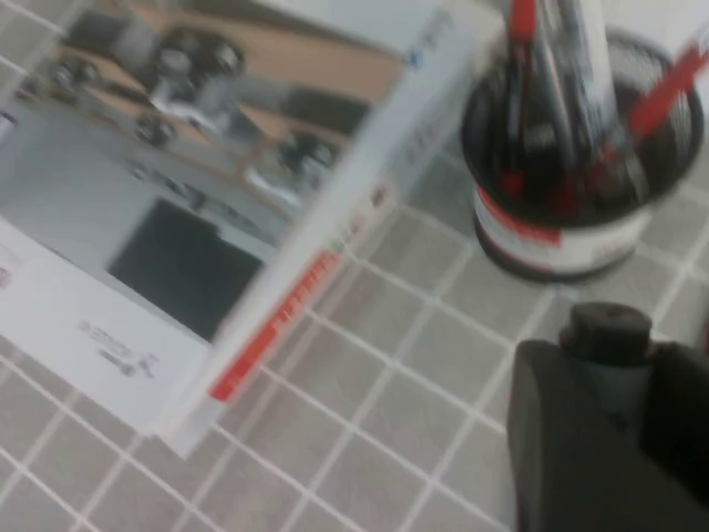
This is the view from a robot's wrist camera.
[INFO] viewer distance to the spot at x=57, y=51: 453 millimetres
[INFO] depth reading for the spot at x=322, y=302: 382 millimetres
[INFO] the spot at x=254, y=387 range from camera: 374 millimetres
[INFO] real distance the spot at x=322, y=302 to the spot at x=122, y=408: 120 millimetres
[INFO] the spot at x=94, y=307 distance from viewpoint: 373 millimetres
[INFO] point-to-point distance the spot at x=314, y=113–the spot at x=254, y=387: 159 millimetres
